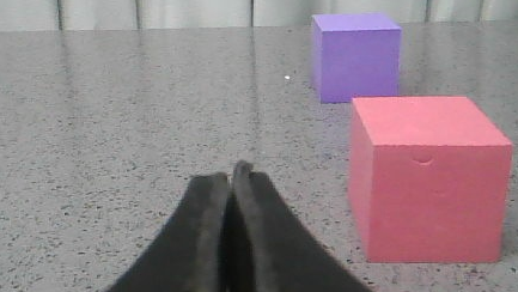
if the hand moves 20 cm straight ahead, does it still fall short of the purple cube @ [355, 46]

Yes

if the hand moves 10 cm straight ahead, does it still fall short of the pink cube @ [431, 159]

Yes

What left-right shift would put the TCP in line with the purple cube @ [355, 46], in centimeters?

It's 10.3 cm to the right.

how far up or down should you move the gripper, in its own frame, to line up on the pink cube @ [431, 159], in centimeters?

Move the gripper 5.2 cm down.

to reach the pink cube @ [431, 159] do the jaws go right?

Yes

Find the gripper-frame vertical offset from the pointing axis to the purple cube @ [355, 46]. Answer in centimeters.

Shift 6.3 cm down.

